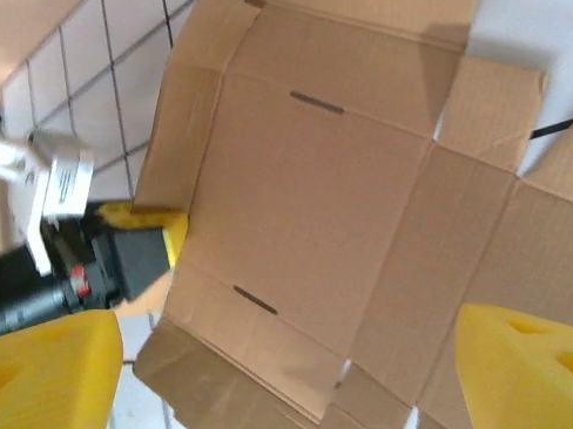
The plain brown cardboard paper box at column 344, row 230 sits 8.2 in from the gripper's fingertips.
